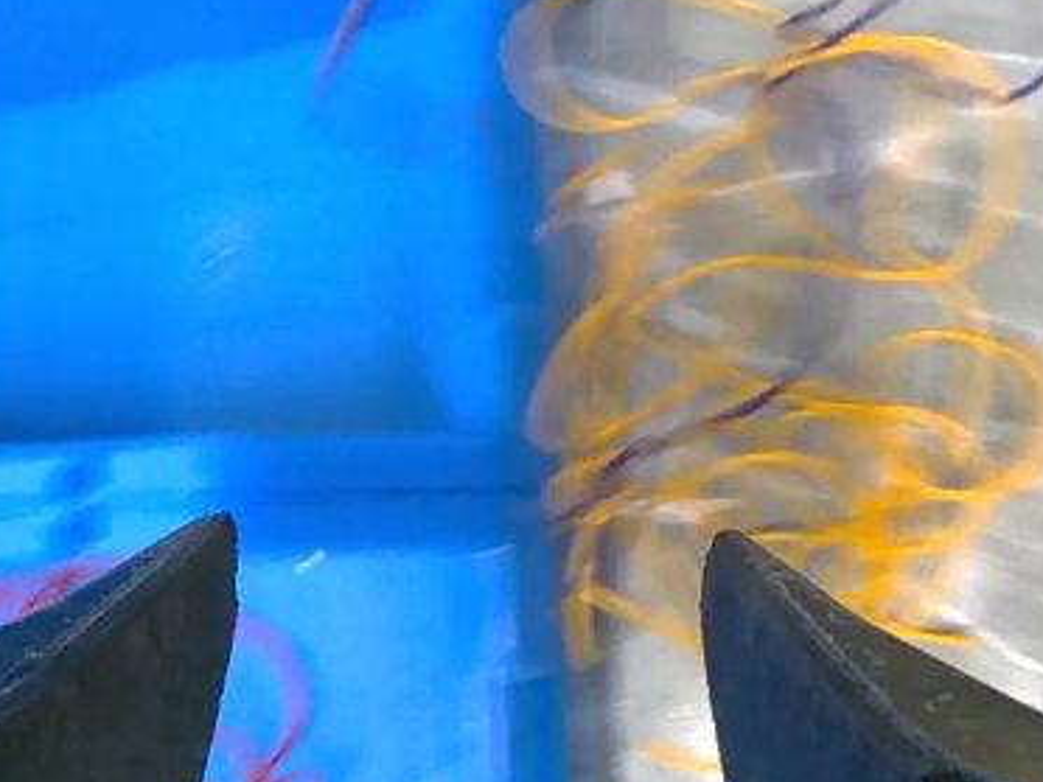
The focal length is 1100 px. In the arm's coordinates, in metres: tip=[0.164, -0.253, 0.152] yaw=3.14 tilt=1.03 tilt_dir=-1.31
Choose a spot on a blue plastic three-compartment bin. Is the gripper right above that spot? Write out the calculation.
Blue plastic three-compartment bin: at (21, 273)
Going straight down, the gripper lands at: (709, 538)
Gap right in the picture ≈ -0.231 m
Gap up in the picture ≈ 0.085 m
Picture right, in the arm's axes = (cos(yaw), sin(yaw)) = (cos(3.14), sin(3.14)) = (-1.000, 0.002)
Picture up, in the arm's axes = (-sin(yaw), cos(yaw)) = (-0.002, -1.000)
Move = gap right * picture right + gap up * picture up = -0.231 * (-1.000, 0.002) + 0.085 * (-0.002, -1.000) = (0.231, -0.085) m
Target = tip + move = (0.164, -0.253) + (0.231, -0.085) = (0.395, -0.338) m
Length of the move = sqrt(0.231^2 + (-0.085)^2) = 0.246 m
Lined up (within 0.02 m)? 0.246 >= 0.02, so no
